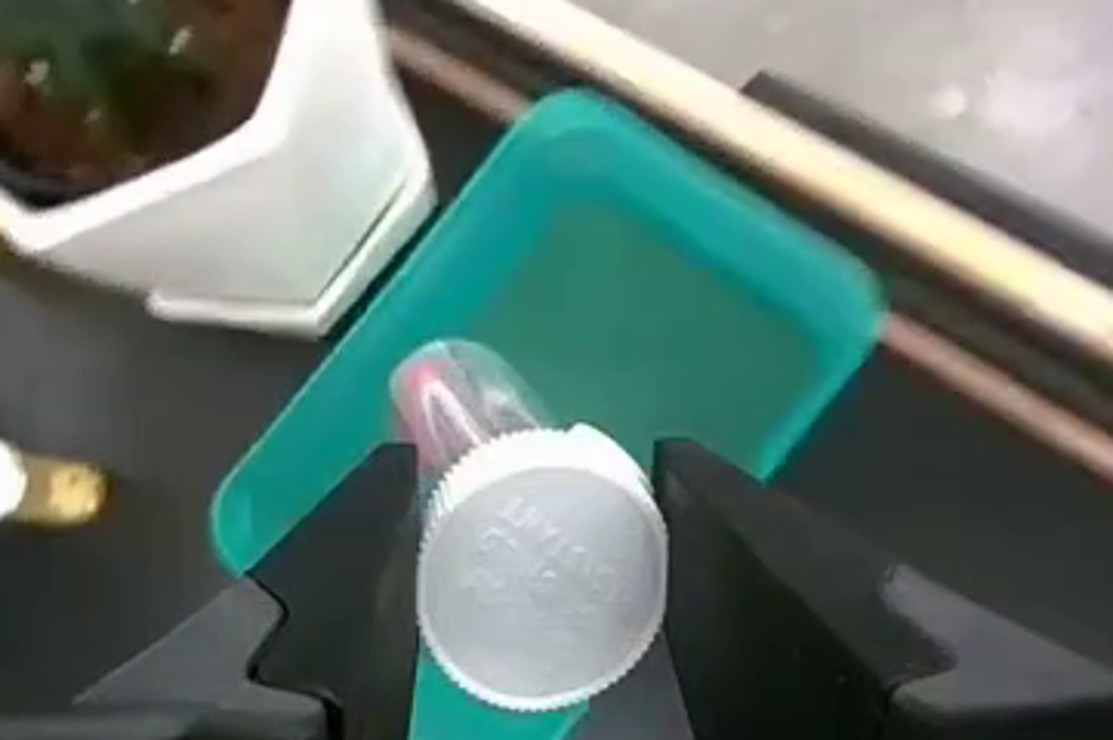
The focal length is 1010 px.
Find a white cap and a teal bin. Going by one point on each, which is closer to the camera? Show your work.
White cap: at (544, 559), depth ≈ 9.8 cm
Teal bin: at (682, 316), depth ≈ 34.6 cm
Compare the depths: 9.8 < 34.6
Answer: white cap
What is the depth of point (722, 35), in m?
1.155
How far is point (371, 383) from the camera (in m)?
0.325
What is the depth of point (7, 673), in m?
0.377
